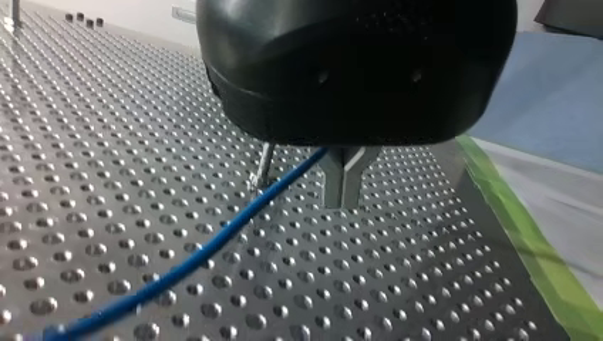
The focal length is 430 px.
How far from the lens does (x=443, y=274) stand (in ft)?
0.867

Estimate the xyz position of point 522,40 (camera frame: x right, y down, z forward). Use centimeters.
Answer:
(51.8, -34.4, 104.0)

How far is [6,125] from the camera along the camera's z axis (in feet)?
0.933

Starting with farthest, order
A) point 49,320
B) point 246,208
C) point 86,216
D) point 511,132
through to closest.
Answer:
1. point 511,132
2. point 246,208
3. point 86,216
4. point 49,320

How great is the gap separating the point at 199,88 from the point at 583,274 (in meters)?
0.400

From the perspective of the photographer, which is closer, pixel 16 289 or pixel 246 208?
pixel 16 289

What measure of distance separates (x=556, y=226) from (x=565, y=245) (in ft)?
0.131

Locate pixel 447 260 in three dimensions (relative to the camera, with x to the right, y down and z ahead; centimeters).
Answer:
(9.2, 5.0, 28.2)

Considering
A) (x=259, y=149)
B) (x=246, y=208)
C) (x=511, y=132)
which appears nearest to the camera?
(x=246, y=208)

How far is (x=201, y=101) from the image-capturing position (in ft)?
1.440

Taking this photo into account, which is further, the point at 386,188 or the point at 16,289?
the point at 386,188

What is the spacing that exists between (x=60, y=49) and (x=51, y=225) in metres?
0.340

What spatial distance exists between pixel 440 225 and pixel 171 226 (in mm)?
199

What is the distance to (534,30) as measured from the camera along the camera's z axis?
1218mm

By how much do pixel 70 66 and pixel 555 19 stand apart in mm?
1185

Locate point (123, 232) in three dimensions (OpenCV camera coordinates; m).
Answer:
(-0.092, 0.024, 0.218)

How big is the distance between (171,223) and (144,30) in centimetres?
100.9

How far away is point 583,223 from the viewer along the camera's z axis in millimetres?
442

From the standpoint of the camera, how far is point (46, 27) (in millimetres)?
536

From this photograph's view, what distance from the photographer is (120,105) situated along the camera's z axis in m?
0.369

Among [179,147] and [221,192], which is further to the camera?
[179,147]

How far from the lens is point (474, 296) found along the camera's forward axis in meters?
0.253

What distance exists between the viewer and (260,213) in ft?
0.888
